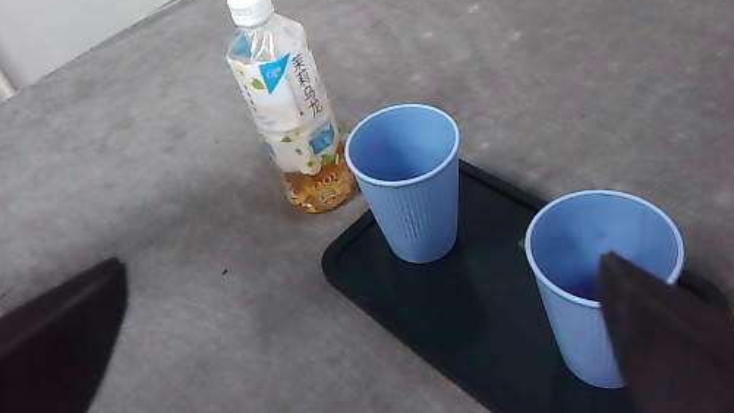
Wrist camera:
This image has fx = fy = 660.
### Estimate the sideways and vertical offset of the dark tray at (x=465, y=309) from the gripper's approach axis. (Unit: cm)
Right 7.4 cm; down 22.7 cm.

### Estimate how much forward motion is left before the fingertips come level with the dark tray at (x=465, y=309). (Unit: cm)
28.7 cm.

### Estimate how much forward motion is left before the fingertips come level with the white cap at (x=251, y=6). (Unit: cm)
35.6 cm.

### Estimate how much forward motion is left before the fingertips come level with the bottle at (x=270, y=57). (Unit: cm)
35.2 cm.

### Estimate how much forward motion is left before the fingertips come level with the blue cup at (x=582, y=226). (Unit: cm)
25.5 cm.

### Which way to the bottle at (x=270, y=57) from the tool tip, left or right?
Left.

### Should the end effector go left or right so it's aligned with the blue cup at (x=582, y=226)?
Right.

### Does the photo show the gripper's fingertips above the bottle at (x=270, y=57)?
No.

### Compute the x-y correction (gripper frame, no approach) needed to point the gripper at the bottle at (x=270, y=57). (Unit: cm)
Left 6.6 cm; down 5.9 cm.

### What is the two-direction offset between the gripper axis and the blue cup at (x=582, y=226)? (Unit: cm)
Right 13.7 cm; down 14.0 cm.

